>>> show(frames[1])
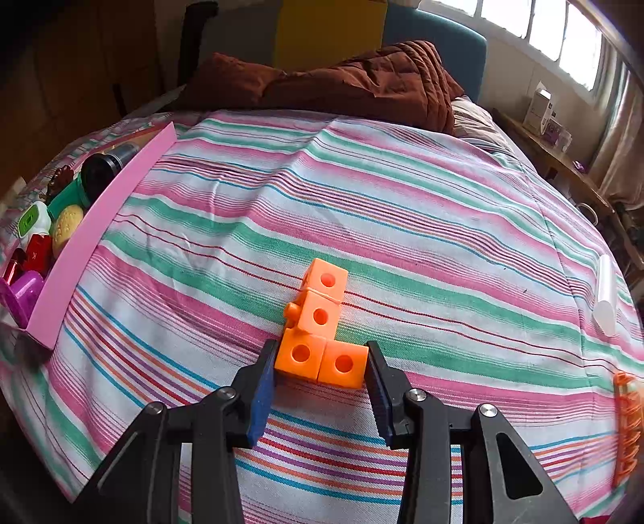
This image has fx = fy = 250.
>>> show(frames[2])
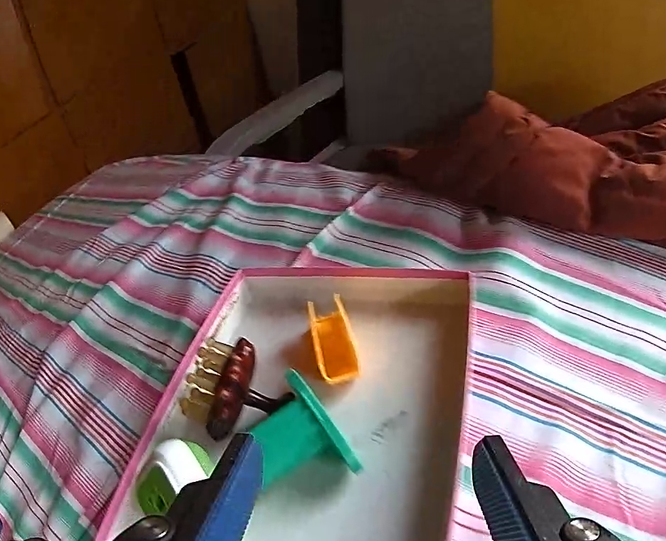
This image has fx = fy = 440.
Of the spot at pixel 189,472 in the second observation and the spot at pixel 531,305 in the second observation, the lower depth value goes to the spot at pixel 189,472 in the second observation.
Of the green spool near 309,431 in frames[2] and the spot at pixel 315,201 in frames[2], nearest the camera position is the green spool near 309,431 in frames[2].
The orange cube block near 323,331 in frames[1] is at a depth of 11.2 cm.
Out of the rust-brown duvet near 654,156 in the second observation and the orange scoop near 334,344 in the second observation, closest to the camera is the orange scoop.
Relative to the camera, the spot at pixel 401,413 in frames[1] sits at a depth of 7.0 cm.
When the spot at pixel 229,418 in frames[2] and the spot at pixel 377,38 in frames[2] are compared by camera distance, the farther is the spot at pixel 377,38 in frames[2].
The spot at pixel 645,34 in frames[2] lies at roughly 58.3 cm from the camera.
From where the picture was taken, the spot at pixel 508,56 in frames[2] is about 77.2 cm away.
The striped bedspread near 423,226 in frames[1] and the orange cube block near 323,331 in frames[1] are 13.1 cm apart.
